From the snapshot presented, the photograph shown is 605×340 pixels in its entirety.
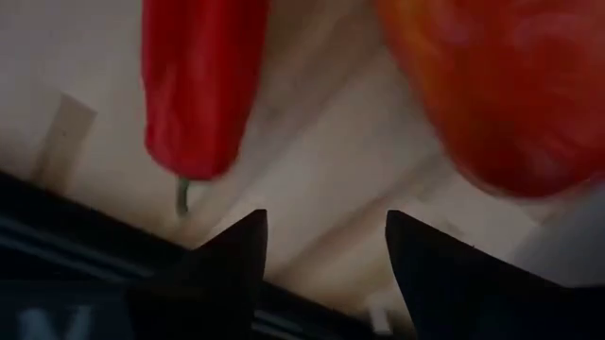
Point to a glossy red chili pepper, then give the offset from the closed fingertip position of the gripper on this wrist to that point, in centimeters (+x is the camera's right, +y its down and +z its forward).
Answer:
(200,79), offset (-3.9, -4.5, -2.5)

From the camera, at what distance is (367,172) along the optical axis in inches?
5.70

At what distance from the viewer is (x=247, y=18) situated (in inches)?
3.22

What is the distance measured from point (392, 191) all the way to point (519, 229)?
8.4cm

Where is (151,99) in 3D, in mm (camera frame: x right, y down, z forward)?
(-46, -22, 91)

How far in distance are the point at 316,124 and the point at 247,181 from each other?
0.044 meters

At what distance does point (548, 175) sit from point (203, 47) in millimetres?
95

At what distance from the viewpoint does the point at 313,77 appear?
0.117 metres

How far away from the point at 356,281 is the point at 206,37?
0.169 metres

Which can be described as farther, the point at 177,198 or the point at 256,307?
the point at 256,307

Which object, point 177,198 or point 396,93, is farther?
point 177,198

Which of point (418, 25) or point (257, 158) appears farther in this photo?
point (257, 158)

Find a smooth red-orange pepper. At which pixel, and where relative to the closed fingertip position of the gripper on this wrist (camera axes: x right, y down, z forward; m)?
(492, 90), offset (0.032, -0.038, -0.042)

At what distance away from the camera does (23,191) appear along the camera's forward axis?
0.136 metres

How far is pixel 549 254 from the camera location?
186 mm

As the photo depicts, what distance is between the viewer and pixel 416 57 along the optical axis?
74 mm

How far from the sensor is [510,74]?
0.064 m

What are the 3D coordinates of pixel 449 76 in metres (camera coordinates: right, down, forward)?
(0.034, -0.022, 0.071)

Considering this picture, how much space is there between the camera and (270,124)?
12.8 cm
